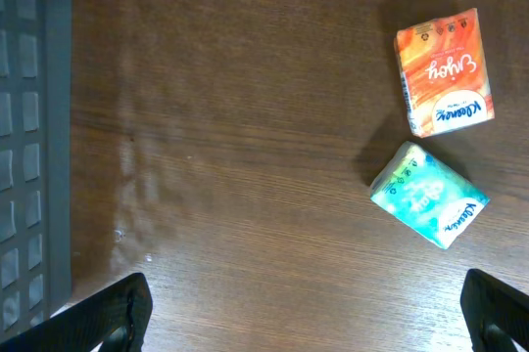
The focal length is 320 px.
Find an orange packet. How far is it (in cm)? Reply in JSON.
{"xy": [439, 49], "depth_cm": 21.0}
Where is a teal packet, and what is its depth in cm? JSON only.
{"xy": [419, 190], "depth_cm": 23.5}
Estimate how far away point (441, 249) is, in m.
0.277
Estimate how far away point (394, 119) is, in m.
0.252
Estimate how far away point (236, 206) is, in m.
0.280
